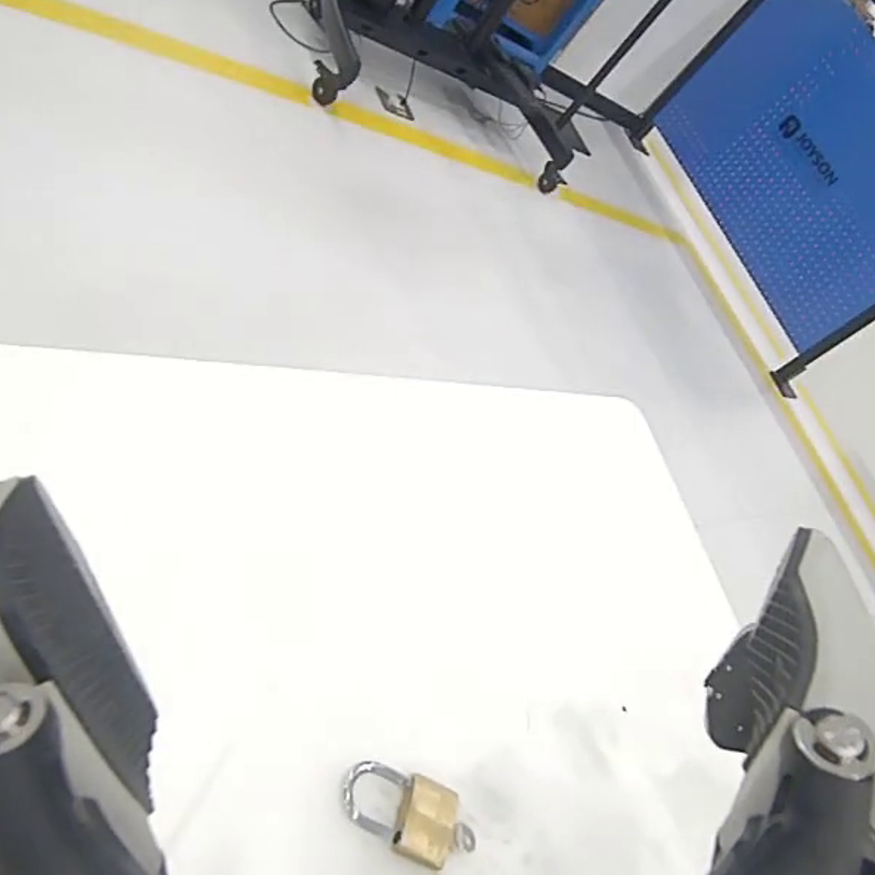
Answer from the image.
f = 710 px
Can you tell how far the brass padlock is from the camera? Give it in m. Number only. 0.412
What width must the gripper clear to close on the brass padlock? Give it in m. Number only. 0.042
